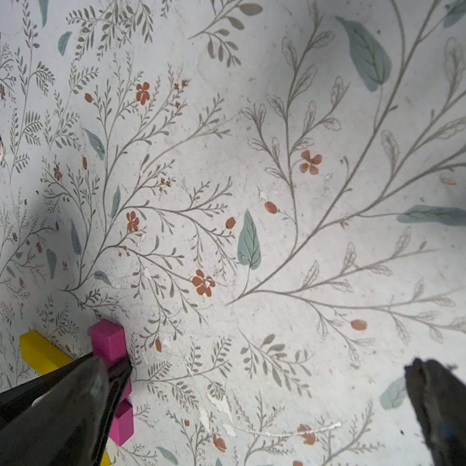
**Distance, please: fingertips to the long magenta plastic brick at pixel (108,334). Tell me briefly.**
Close to 8.7 inches.

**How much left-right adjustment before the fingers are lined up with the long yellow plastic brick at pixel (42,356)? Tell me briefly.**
It's 9.5 inches to the left.

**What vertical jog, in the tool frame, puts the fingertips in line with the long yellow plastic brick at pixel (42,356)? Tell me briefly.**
It's 8.0 inches down.

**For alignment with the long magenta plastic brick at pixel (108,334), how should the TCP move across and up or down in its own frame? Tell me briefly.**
Move 5.3 inches to the left and 4.9 inches down.

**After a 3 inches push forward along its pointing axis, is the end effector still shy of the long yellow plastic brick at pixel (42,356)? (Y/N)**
Y

